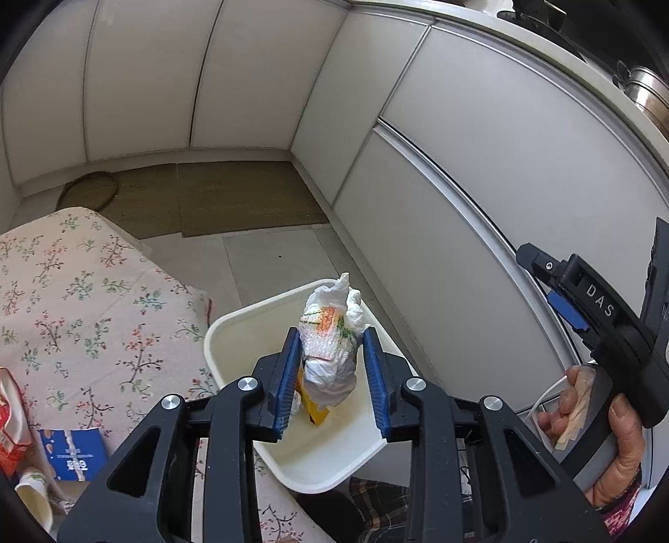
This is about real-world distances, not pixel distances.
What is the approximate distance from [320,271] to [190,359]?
1.730ft

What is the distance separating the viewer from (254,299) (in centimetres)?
60.3

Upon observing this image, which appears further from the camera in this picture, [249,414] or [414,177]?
[414,177]

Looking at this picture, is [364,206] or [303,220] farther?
[303,220]

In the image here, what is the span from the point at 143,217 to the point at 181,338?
0.581m

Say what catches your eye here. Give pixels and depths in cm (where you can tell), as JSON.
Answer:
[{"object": "crumpled tissue wad", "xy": [333, 355], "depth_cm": 10.9}, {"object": "floral-clothed counter", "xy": [84, 301]}, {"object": "white bin", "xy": [318, 472]}]

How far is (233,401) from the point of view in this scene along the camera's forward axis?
6.7 cm

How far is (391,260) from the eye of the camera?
61.9cm

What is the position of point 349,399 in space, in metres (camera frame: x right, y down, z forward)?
(0.030, 0.239, 0.448)

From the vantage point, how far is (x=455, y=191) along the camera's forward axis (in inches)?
17.47

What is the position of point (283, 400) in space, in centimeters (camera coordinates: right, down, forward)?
(-1.6, 4.1, 7.4)

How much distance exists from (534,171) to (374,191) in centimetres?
39.5

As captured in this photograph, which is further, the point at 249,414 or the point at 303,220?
the point at 303,220

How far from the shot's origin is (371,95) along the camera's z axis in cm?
55.8

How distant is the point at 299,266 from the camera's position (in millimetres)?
721

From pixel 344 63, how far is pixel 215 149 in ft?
1.790

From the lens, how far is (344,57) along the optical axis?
59.6 cm

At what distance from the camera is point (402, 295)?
1.986 feet
